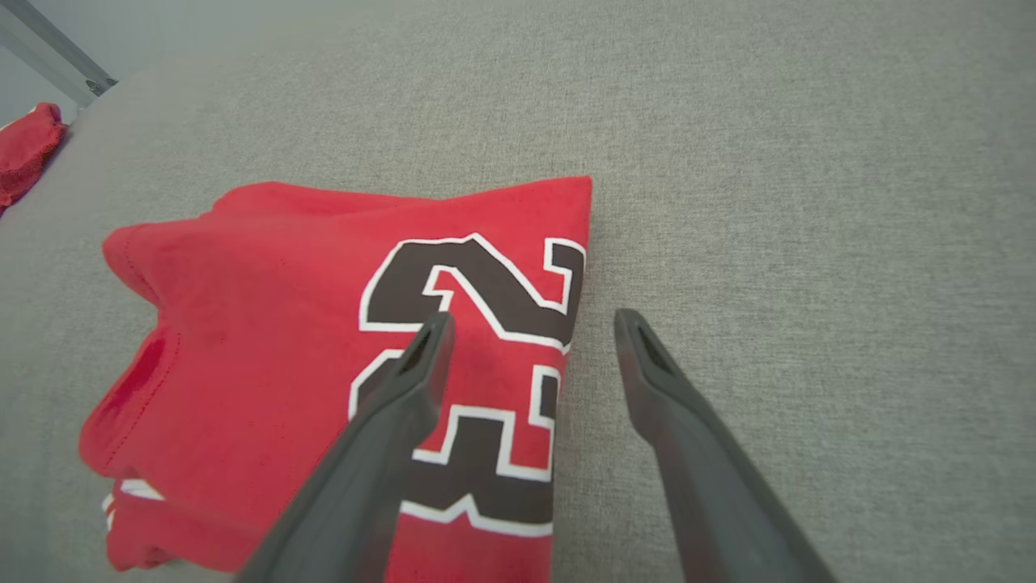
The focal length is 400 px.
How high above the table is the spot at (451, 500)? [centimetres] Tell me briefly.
Relative to the table, the height of the spot at (451, 500) is 4.4 cm.

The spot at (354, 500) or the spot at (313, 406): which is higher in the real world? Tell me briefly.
The one that's higher is the spot at (354, 500).

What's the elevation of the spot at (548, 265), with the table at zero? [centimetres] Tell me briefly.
Relative to the table, the height of the spot at (548, 265) is 3.7 cm.

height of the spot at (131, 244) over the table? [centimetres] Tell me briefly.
Relative to the table, the height of the spot at (131, 244) is 5.4 cm.

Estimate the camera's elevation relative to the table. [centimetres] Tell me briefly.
The lens's height over the table is 15.3 cm.

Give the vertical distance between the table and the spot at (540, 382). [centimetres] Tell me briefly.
Relative to the table, the height of the spot at (540, 382) is 4.3 cm.

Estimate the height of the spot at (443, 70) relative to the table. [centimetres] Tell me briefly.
The spot at (443, 70) is 0.0 cm above the table.

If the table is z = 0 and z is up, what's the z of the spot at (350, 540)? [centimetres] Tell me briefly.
Measured up from the table, the spot at (350, 540) is at 9.4 cm.

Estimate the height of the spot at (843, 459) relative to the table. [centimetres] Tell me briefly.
Relative to the table, the height of the spot at (843, 459) is 0.0 cm.

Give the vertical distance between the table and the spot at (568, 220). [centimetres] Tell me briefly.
The spot at (568, 220) is 3.1 cm above the table.

